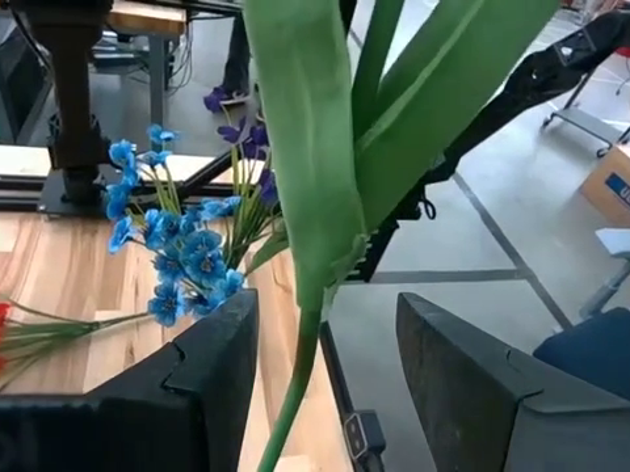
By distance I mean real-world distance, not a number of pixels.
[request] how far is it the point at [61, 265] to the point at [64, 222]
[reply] ~0.10 m.
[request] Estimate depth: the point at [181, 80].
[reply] ~2.67 m.
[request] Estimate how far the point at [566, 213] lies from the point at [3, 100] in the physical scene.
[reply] ~3.12 m.
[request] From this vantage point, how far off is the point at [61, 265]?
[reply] ~0.61 m.
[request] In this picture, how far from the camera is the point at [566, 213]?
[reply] ~2.83 m.
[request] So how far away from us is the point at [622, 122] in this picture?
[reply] ~3.82 m.
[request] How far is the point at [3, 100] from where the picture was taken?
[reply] ~1.54 m.
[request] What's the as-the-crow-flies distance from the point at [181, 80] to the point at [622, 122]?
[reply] ~3.73 m.
